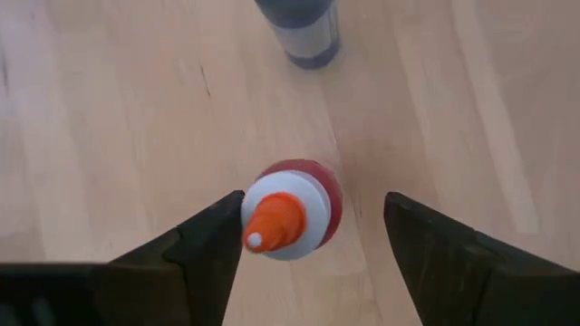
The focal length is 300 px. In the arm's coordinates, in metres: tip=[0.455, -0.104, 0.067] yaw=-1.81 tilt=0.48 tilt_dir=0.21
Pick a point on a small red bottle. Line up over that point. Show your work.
Small red bottle: pixel (294, 210)
Spot straight below the gripper: (317, 211)
Gap right in the image ≈ -0.004 m
Gap up in the image ≈ 0.002 m
Image right, in the arm's axes = (cos(yaw), sin(yaw)) = (cos(-1.81), sin(-1.81)) = (-0.237, -0.972)
Image up, in the arm's axes = (-sin(yaw), cos(yaw)) = (0.972, -0.237)
Move = gap right × image right + gap up × image up = -0.004 × (-0.237, -0.972) + 0.002 × (0.972, -0.237) = (0.003, 0.003) m
New position = tip + move = (0.455, -0.104) + (0.003, 0.003) = (0.458, -0.101) m
Length of the move = √(0.003² + 0.003²) = 0.004 m
Lined up to begin with (within 0.02 m)? 0.004 < 0.02, so yes
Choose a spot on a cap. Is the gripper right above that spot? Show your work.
Cap: pixel (271, 196)
Spot straight below the gripper: (317, 211)
Gap right in the image ≈ -0.011 m
Gap up in the image ≈ 0.007 m
Image right, in the arm's axes = (cos(yaw), sin(yaw)) = (cos(-1.81), sin(-1.81)) = (-0.237, -0.972)
Image up, in the arm's axes = (-sin(yaw), cos(yaw)) = (0.972, -0.237)
Move = gap right × image right + gap up × image up = -0.011 × (-0.237, -0.972) + 0.007 × (0.972, -0.237) = (0.009, 0.009) m
New position = tip + move = (0.455, -0.104) + (0.009, 0.009) = (0.464, -0.095) m
Length of the move = √(0.009² + 0.009²) = 0.013 m
Lined up (within 0.02 m)? 0.013 < 0.02, so yes
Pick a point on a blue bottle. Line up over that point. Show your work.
Blue bottle: pixel (299, 33)
Spot straight below the gripper: (317, 211)
Gap right in the image ≈ -0.010 m
Gap up in the image ≈ 0.078 m
Image right, in the arm's axes = (cos(yaw), sin(yaw)) = (cos(-1.81), sin(-1.81)) = (-0.237, -0.972)
Image up, in the arm's axes = (-sin(yaw), cos(yaw)) = (0.972, -0.237)
Move = gap right × image right + gap up × image up = -0.010 × (-0.237, -0.972) + 0.078 × (0.972, -0.237) = (0.078, -0.009) m
New position = tip + move = (0.455, -0.104) + (0.078, -0.009) = (0.533, -0.113) m
Length of the move = √(0.078² + (-0.009)²) = 0.079 m
Lined up to begin with (within 0.02 m)? 0.079 ≥ 0.02, so no
